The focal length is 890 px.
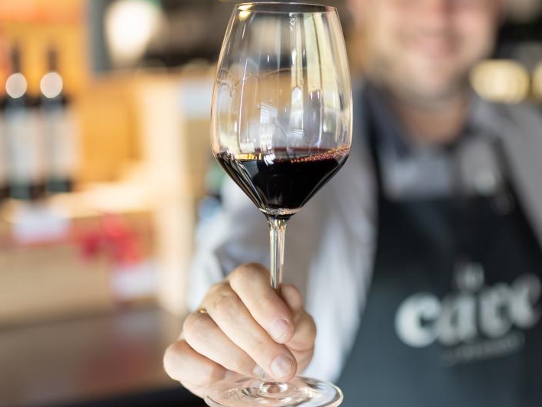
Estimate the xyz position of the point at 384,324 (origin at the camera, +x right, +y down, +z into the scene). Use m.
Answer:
(0.18, 0.20, 1.43)

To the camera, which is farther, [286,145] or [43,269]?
[43,269]

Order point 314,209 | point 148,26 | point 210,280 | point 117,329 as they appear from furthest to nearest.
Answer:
point 148,26, point 117,329, point 314,209, point 210,280

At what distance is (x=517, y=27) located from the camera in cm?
715

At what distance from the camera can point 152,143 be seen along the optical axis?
239 centimetres

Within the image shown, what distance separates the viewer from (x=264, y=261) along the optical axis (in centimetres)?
107

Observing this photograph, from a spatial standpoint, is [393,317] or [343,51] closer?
[343,51]

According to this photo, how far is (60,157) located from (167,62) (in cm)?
429

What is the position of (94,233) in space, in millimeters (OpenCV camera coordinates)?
(-432, 74, 2206)

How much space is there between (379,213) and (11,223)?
3.29ft

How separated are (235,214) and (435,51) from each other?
0.56 metres

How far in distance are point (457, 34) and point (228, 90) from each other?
100 cm

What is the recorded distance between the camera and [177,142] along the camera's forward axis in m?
2.25

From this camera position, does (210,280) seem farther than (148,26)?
No

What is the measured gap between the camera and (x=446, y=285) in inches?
58.1

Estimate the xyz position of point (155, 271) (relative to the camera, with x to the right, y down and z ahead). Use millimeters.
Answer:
(-298, 175, 2320)

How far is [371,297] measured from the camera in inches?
56.9

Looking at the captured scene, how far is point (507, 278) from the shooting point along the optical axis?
5.05 feet

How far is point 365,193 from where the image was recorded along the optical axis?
58.8 inches

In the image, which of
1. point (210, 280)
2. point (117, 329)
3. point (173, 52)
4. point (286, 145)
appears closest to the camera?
point (286, 145)

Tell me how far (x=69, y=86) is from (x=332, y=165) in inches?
72.3

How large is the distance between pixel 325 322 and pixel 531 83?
19.8 ft

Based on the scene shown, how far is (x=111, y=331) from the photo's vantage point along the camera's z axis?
2.06 m
